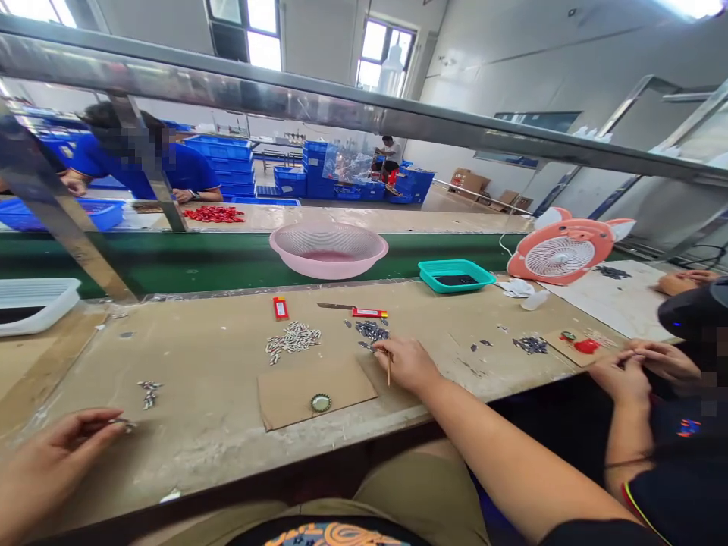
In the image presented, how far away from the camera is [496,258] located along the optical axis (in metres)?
0.98

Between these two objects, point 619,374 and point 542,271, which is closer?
point 619,374

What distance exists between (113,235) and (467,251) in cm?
128.7

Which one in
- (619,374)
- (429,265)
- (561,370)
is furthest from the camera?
(429,265)

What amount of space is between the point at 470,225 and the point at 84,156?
5.522ft

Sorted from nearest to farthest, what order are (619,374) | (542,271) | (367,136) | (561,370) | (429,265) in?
(619,374) < (561,370) < (429,265) < (542,271) < (367,136)

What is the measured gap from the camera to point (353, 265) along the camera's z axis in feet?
2.19

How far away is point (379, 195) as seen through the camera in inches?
141.94

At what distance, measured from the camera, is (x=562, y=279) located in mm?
835

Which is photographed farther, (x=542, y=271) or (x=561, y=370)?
(x=542, y=271)

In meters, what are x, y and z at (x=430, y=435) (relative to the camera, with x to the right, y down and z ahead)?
(0.129, 0.423, 0.453)

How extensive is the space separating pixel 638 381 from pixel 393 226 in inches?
38.08

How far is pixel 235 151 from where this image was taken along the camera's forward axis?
5.683 ft

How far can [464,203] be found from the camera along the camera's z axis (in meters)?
5.24

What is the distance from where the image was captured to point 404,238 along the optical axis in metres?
1.05

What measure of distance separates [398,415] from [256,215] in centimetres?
105.1

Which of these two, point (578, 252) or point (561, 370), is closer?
point (561, 370)

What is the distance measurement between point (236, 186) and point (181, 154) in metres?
0.87

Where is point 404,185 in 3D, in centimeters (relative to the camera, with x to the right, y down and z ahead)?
(65.9, -192.8, 400.7)

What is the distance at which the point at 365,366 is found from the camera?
43.4 cm

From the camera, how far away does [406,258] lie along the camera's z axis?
893 millimetres

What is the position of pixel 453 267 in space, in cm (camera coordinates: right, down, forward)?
(28.0, -2.3, 74.8)

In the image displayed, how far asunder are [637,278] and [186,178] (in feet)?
6.73
